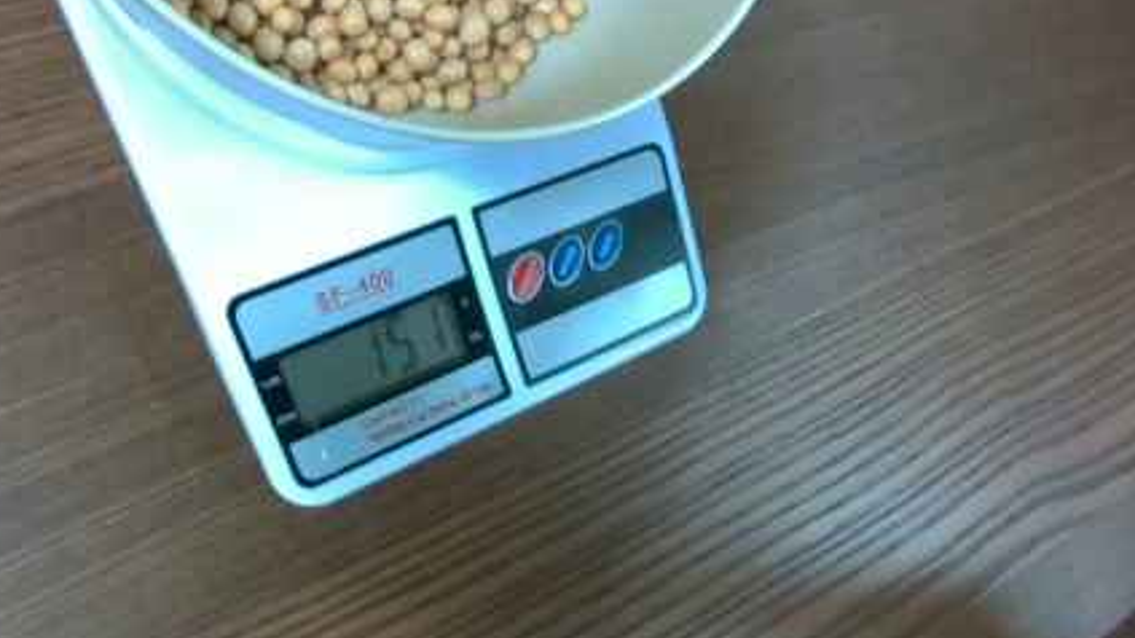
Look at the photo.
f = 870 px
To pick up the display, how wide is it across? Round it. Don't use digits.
two centimetres
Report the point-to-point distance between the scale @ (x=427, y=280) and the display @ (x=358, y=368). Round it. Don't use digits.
three centimetres
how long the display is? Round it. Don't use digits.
five centimetres
